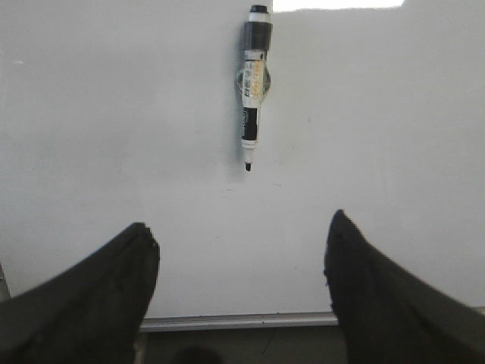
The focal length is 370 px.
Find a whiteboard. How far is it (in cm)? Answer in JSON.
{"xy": [120, 117], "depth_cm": 34.0}
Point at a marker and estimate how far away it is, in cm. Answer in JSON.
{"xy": [255, 80], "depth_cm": 30.4}
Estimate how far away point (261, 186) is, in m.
0.362
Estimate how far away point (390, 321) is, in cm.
7.8
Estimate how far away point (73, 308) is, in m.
0.072
